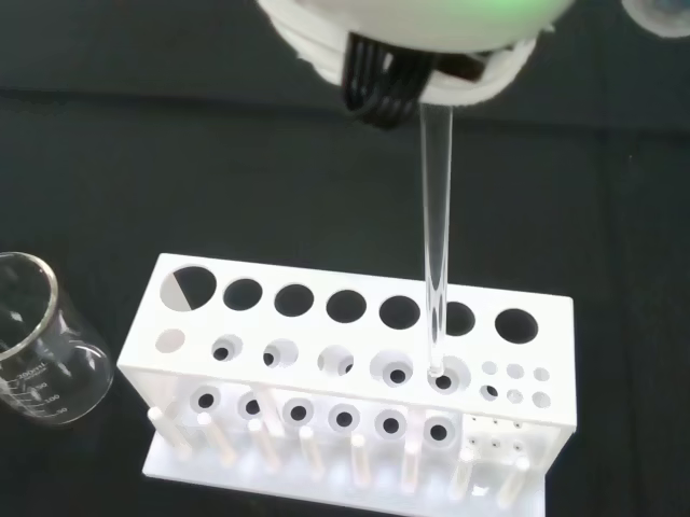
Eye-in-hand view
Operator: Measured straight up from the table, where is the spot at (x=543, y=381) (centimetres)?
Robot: Around 8.7 centimetres.
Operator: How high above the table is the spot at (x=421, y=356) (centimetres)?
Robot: Around 8.8 centimetres.
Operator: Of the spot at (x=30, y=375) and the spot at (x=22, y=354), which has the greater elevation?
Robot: The spot at (x=22, y=354).
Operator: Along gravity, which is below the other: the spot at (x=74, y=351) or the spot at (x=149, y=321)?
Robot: The spot at (x=74, y=351).
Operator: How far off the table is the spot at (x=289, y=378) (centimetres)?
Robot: Around 8.7 centimetres.
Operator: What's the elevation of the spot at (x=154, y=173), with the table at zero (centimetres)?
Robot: Around 0.0 centimetres.
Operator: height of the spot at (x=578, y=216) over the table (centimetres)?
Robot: Around 0.0 centimetres.
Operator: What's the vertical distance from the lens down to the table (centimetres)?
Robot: Around 39.5 centimetres.
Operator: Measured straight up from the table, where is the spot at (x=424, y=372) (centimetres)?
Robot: Around 8.9 centimetres.
